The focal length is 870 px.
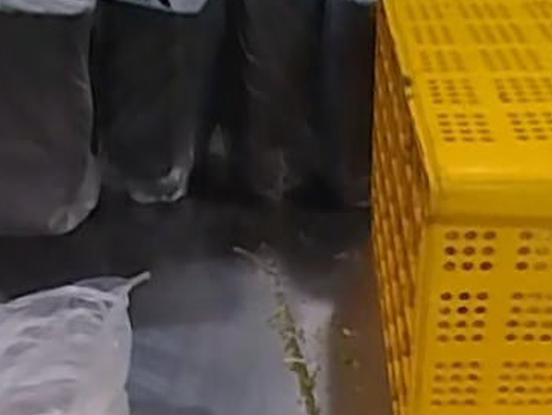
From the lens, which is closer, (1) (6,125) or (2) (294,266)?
(1) (6,125)

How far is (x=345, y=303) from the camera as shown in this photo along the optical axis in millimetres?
1116

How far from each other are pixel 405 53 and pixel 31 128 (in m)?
0.453

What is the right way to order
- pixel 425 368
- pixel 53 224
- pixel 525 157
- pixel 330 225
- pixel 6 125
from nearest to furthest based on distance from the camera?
pixel 525 157
pixel 425 368
pixel 6 125
pixel 53 224
pixel 330 225

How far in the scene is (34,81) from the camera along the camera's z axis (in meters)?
1.000

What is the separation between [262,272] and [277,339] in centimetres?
13.0

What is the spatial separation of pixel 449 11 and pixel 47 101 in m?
0.465

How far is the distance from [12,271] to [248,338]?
383 millimetres

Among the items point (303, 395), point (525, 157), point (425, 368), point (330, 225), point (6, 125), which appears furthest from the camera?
point (330, 225)

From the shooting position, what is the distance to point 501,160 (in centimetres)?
65.9

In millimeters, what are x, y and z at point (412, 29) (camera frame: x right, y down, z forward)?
(145, -188, 930)

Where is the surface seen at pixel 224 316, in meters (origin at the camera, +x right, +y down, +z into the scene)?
(-0.063, 0.134, 1.076)

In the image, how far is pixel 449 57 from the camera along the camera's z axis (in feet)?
2.830

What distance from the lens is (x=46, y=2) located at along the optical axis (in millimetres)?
1053

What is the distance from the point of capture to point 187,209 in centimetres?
129.0

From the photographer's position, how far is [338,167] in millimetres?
1344

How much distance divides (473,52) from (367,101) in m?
0.382

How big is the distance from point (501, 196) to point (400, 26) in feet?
1.115

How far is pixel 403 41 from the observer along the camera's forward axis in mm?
876

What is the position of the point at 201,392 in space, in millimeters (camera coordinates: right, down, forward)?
(-80, 201, 949)

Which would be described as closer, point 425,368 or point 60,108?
point 425,368

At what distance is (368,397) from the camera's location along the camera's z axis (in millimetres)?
949
